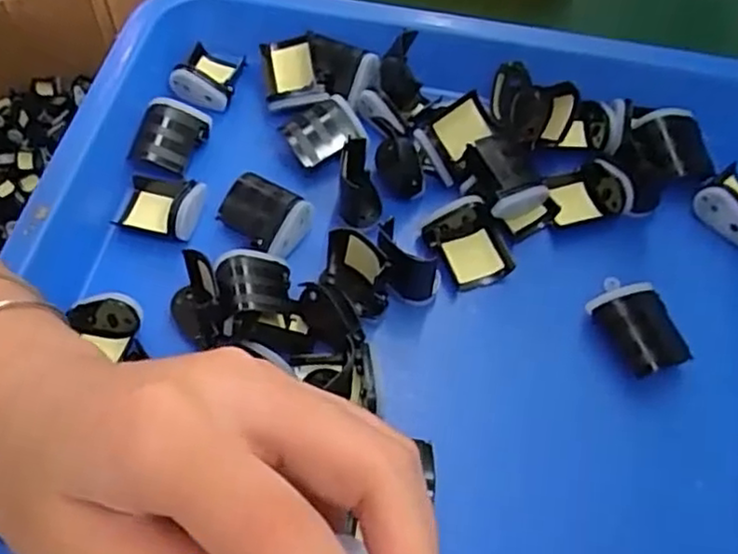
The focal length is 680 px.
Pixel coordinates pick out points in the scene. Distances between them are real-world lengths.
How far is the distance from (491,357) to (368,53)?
0.187 meters

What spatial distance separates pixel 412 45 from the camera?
38.8 cm

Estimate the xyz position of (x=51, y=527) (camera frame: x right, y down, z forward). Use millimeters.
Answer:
(-66, 52, 137)

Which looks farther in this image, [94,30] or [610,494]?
[94,30]

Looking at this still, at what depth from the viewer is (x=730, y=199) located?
0.367m

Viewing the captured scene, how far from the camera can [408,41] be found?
38.4cm

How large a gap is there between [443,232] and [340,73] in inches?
4.91

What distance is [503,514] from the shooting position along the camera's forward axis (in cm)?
30.9

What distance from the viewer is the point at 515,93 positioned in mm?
394

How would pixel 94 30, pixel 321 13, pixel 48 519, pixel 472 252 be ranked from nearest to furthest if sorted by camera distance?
pixel 48 519, pixel 472 252, pixel 321 13, pixel 94 30

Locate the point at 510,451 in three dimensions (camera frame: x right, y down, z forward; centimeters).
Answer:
(6.6, 8.2, 32.3)

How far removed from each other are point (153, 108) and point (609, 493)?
11.89 inches

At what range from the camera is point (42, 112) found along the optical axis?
105.7 cm

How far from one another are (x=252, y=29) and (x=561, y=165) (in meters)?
0.198

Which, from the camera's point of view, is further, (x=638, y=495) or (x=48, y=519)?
(x=638, y=495)

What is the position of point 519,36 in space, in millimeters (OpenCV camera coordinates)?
(85, -137, 394)

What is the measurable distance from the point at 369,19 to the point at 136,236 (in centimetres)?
18.4

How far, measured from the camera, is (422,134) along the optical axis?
36.2 centimetres

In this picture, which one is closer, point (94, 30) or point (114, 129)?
point (114, 129)

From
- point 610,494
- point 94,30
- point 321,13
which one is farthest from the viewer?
point 94,30

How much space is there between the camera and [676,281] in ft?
1.177

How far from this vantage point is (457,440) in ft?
1.066

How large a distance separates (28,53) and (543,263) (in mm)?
950
